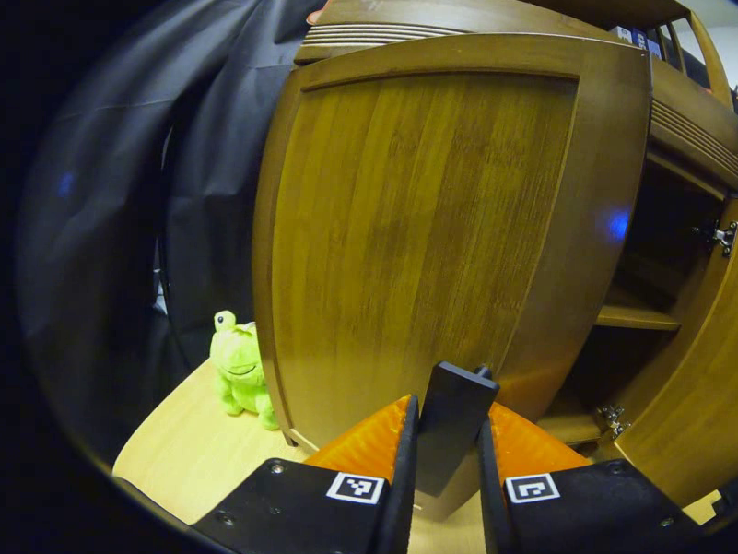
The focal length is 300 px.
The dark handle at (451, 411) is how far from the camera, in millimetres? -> 112 millimetres
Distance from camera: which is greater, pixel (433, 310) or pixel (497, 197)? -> pixel (433, 310)
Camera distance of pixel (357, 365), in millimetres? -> 168 millimetres
